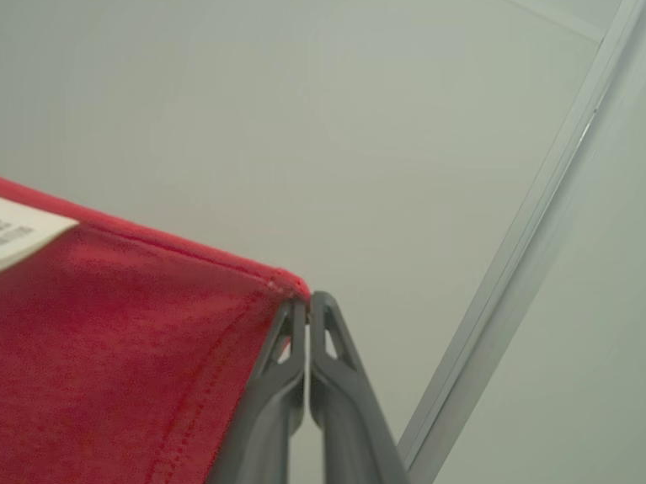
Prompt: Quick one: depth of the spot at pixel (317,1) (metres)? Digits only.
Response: 0.575

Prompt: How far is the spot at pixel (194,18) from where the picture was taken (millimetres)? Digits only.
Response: 592

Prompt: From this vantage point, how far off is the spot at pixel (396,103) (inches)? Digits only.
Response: 22.5

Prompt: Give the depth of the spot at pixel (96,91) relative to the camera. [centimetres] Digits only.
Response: 59.8

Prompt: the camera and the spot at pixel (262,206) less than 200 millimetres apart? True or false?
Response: false

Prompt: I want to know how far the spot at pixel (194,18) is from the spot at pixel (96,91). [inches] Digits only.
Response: 6.9

